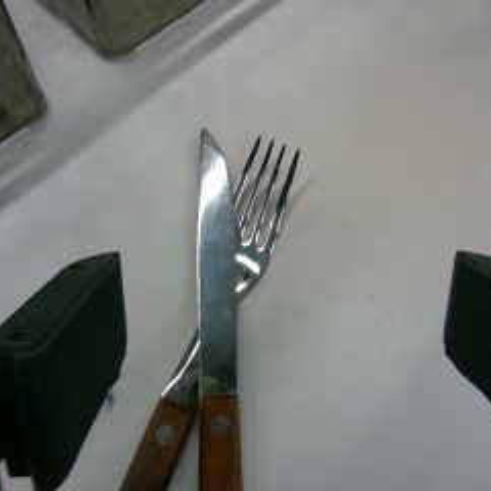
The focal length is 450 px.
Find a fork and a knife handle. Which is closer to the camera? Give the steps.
Fork: pixel (258, 213), depth: about 18.5 cm
Knife handle: pixel (219, 406), depth: about 14.9 cm
Compare the depths: 14.9 < 18.5
Closer: knife handle
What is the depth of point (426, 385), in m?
0.167
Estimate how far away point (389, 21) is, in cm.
23.5
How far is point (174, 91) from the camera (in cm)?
20.4
